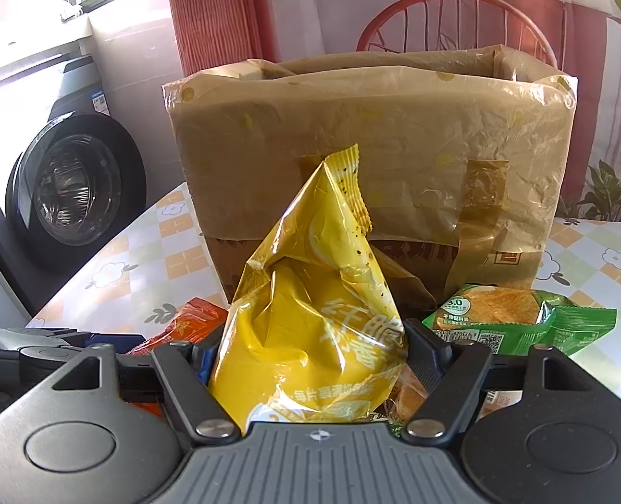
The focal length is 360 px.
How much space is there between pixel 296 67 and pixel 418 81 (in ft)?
0.797

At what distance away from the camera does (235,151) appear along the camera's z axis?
24.9cm

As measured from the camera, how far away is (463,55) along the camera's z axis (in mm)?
317

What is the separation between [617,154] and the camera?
55.3 centimetres

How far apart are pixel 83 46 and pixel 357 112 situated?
47.09 inches

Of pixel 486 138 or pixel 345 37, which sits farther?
pixel 345 37

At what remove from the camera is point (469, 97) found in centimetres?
17.9

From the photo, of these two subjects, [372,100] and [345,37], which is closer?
[372,100]

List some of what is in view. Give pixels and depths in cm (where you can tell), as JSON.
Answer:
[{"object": "green snack packet", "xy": [515, 310], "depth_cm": 19.8}, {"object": "yellow snack bag", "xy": [311, 305]}, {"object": "washing machine", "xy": [68, 189], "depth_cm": 112.5}, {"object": "cardboard box", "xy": [371, 151], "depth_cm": 22.1}, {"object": "red chair", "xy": [458, 27], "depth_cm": 48.9}]

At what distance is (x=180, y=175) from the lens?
1154 millimetres

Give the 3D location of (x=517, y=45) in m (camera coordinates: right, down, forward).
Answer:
(0.368, -0.367, 0.482)

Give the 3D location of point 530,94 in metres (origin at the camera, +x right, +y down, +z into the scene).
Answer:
(0.130, -0.092, 0.168)

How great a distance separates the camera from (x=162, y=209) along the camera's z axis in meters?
0.587

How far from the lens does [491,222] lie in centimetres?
22.5

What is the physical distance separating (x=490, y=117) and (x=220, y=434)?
0.685 feet

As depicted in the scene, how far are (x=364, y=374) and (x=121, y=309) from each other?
37.4 cm

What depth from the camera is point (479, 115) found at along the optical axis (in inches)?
7.27

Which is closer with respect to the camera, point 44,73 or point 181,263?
point 181,263
